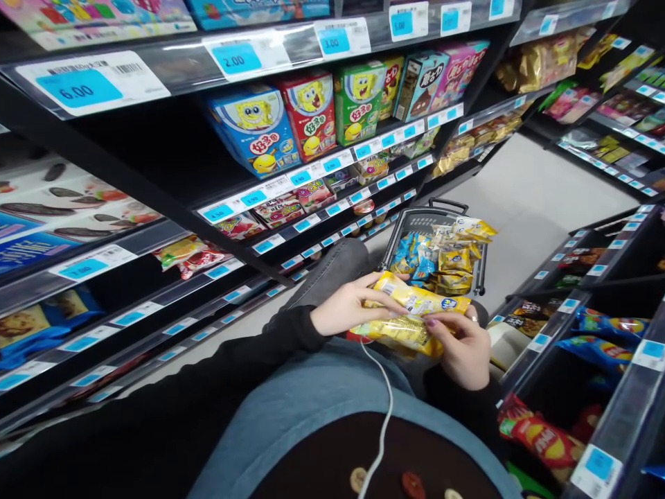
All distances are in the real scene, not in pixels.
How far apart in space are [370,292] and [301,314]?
85 mm

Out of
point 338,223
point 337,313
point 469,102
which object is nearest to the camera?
point 337,313

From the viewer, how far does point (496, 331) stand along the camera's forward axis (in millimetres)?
892

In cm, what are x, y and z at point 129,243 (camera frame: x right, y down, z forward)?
(-30.1, -1.3, 39.6)

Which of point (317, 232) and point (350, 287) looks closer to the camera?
point (350, 287)

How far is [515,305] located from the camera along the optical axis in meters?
0.959

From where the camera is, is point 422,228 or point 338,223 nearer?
point 338,223

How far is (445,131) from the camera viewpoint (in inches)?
26.43

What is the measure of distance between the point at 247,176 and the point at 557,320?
3.498ft

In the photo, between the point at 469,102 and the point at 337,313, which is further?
the point at 469,102

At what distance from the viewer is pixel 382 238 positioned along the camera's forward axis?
1.186m

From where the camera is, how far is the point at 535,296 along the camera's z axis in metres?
0.975

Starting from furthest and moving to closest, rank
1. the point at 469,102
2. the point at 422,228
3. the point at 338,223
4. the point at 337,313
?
1. the point at 422,228
2. the point at 338,223
3. the point at 469,102
4. the point at 337,313

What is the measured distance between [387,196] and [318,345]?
0.841 metres

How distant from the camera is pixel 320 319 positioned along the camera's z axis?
256 millimetres

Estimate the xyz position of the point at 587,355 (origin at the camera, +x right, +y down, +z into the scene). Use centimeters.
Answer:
(73.8, 40.8, 53.1)

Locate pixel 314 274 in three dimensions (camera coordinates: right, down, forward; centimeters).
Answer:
(-3.9, 8.1, 57.1)

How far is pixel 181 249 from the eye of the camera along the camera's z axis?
0.548m

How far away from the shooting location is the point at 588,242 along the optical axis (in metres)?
1.065

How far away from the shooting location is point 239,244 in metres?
0.577

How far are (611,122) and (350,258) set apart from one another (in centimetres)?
197.7

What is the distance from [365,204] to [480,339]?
685 millimetres

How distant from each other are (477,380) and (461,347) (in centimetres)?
4.4
